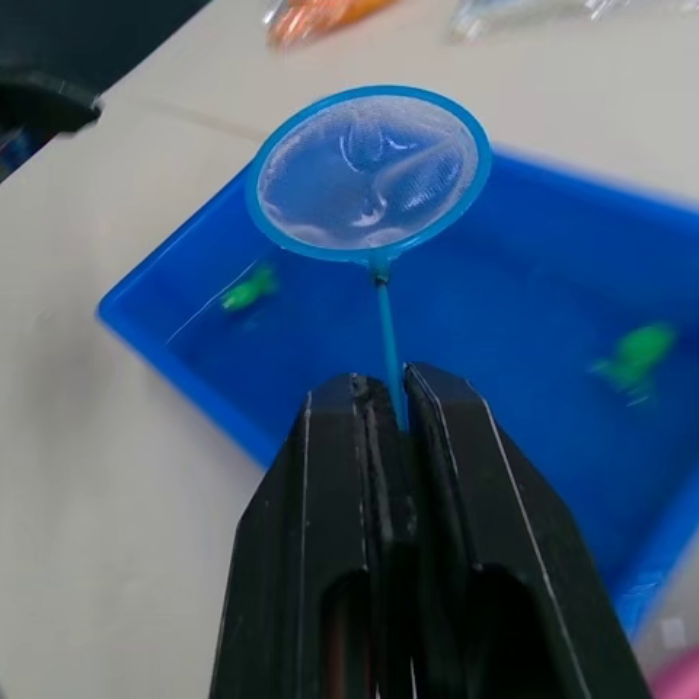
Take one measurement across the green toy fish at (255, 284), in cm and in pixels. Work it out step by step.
Physical size: about 3.7 cm
Edges: (222, 303), (274, 274)
Size in the image = sqrt((274 - 222)^2 + (303 - 274)^2) = 60 px
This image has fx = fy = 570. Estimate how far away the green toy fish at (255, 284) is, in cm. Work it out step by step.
Distance = focal length * physical size / size in the image = 570 * 3.7 / 60 = 35.1 cm
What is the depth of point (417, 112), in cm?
17.7
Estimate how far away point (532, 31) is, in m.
0.47
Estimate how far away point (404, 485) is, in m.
0.07
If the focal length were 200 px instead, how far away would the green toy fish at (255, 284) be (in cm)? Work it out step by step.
Distance = focal length * physical size / size in the image = 200 * 3.7 / 60 = 12.3 cm
